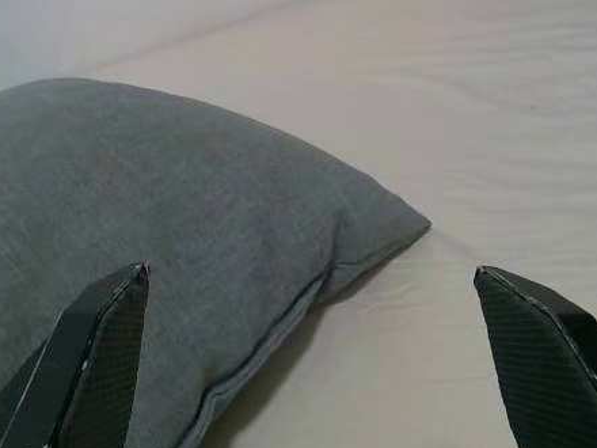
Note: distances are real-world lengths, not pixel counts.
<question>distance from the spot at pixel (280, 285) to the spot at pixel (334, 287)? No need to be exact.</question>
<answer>About 5 centimetres.</answer>
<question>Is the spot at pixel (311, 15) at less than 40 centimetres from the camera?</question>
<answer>no</answer>
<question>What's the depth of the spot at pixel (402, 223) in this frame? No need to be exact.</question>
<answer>It's about 32 centimetres away.</answer>
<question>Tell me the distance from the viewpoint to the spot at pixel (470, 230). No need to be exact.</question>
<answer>That's 33 centimetres.</answer>
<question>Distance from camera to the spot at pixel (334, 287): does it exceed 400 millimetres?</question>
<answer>no</answer>
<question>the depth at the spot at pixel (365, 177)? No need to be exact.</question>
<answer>Depth: 31 centimetres.</answer>
